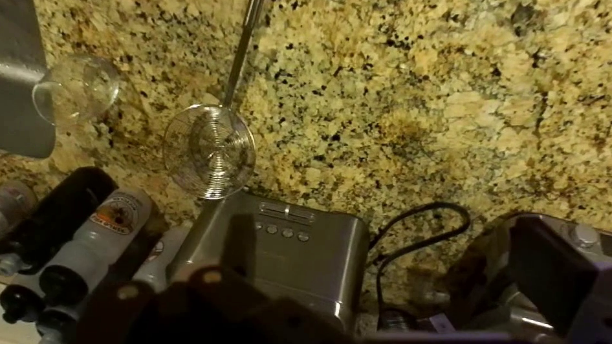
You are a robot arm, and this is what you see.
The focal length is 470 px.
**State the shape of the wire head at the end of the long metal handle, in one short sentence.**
It is round, with wire coiled in a spiral.

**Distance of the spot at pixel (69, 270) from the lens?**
64.5 cm

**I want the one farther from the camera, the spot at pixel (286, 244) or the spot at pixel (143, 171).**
the spot at pixel (143, 171)

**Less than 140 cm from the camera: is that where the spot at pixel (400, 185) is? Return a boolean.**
true

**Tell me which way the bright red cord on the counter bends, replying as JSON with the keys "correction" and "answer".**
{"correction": "The cord on the counter is black, not bright red.", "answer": "It arcs up and to the right, then loops back to the left."}

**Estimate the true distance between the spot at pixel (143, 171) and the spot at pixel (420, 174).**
45.1 cm

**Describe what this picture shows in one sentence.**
A speckled granite countertop holds a metallic appliance with a row of buttons, a wire coil strainer, a clear round glass item, several squeeze bottles and a looped cord, with dark gripper parts along the bottom edge.

